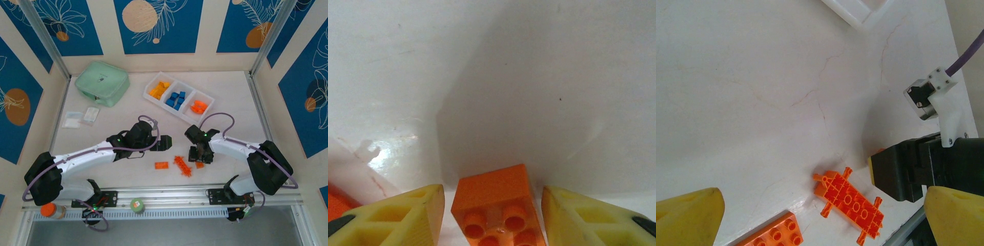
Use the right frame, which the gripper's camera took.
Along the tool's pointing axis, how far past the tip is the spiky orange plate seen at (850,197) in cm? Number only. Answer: 10.0
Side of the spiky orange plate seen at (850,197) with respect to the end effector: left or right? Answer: right
